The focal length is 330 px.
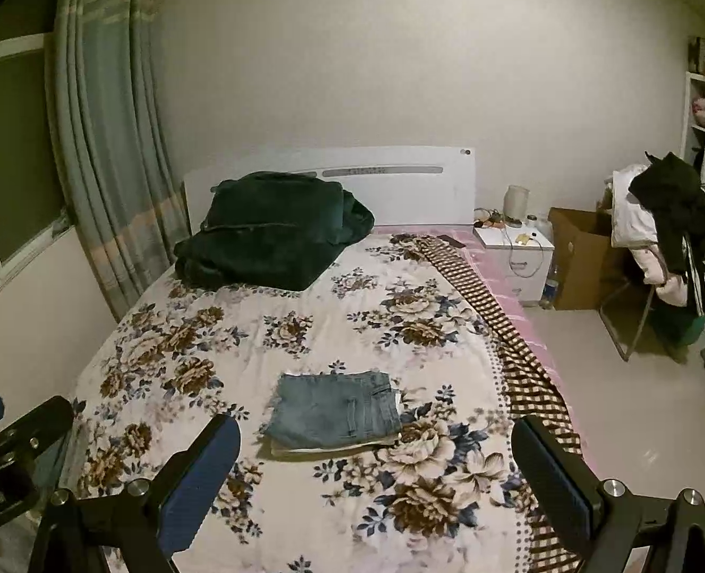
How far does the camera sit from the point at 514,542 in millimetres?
506

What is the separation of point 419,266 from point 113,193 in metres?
1.767

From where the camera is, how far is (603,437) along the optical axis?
3.725ft

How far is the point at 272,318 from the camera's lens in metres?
1.314

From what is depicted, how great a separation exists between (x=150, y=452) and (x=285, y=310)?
78.1 cm

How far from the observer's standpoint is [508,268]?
74.06 inches

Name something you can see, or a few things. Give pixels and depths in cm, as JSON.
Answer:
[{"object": "cardboard box", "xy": [579, 255], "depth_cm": 173.7}, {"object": "nightstand", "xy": [517, 255], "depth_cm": 183.0}]

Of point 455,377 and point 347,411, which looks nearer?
point 347,411

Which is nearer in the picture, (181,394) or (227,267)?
(181,394)

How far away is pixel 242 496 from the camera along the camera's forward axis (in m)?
0.686

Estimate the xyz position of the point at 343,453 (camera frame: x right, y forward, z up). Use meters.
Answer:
(-0.028, 0.783, -0.438)

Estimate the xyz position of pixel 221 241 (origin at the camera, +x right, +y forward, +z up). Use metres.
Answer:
(-0.644, 1.510, 0.232)

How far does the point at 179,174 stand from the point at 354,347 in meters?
1.829

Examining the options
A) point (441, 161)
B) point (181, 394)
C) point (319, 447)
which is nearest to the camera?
point (319, 447)

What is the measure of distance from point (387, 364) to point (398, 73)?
1.574 metres

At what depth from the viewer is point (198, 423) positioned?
0.886m

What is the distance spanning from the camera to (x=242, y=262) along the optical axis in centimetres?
146.8

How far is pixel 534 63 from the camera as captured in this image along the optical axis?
141.2 cm
